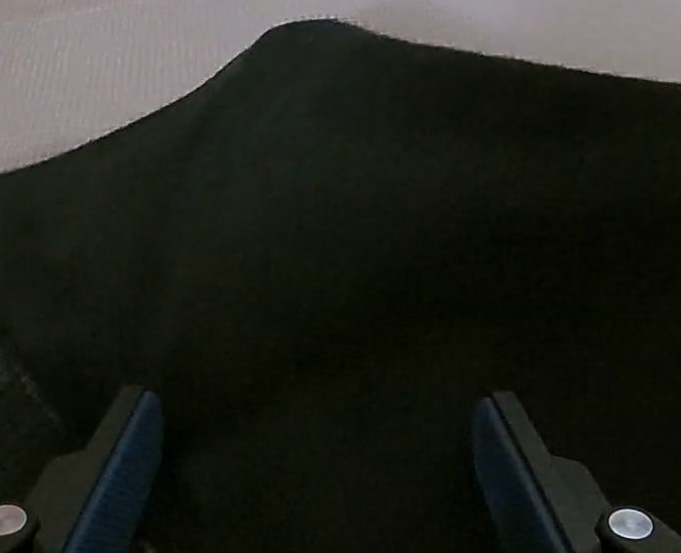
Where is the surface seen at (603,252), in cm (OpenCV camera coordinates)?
(7.3, -0.6, 16.0)

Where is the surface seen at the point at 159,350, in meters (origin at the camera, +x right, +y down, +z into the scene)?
(-0.039, 0.017, 0.132)

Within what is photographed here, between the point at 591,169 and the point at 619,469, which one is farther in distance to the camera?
the point at 591,169

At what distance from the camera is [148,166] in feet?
0.501

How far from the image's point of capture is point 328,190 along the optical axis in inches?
5.96

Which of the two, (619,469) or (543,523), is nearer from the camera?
(543,523)

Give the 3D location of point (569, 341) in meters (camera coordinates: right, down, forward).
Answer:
(0.058, 0.017, 0.148)

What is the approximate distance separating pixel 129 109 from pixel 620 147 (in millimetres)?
155

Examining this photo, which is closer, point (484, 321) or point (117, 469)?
point (117, 469)

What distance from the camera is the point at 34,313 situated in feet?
0.431

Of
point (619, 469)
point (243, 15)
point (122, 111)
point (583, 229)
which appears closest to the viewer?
point (619, 469)

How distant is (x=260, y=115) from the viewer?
0.158 metres

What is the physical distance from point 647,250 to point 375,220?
8.0 centimetres

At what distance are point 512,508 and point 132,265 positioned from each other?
9.8 cm

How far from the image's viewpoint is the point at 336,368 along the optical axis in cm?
13.7

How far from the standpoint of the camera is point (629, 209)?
0.166m

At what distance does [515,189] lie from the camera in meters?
0.158

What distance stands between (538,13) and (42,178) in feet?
0.658

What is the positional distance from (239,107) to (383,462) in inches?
3.84

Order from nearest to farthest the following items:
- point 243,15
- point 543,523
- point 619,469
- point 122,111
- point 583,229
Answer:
point 543,523
point 619,469
point 583,229
point 122,111
point 243,15

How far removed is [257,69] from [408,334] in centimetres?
8.4

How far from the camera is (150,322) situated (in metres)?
0.134

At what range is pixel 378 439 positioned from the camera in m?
0.131
